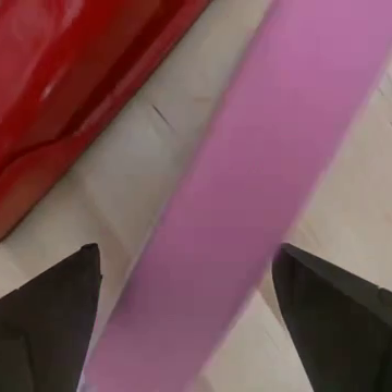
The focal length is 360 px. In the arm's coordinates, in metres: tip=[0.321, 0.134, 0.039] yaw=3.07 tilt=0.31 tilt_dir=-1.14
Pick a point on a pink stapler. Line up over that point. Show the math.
Pink stapler: at (268, 173)
Where the gripper would land: (191, 258)
Gap right in the picture ≈ 0.020 m
Gap up in the picture ≈ 0.027 m
Picture right, in the arm's axes = (cos(yaw), sin(yaw)) = (cos(3.07), sin(3.07)) = (-0.997, 0.072)
Picture up, in the arm's axes = (-sin(yaw), cos(yaw)) = (-0.072, -0.997)
Move = gap right * picture right + gap up * picture up = 0.020 * (-0.997, 0.072) + 0.027 * (-0.072, -0.997) = (-0.022, -0.025) m
Target = tip + move = (0.321, 0.134) + (-0.022, -0.025) = (0.299, 0.109) m
Length of the move = sqrt((-0.022)^2 + (-0.025)^2) = 0.033 m
Lined up to begin with (within 0.02 m)? 0.033 >= 0.02, so no
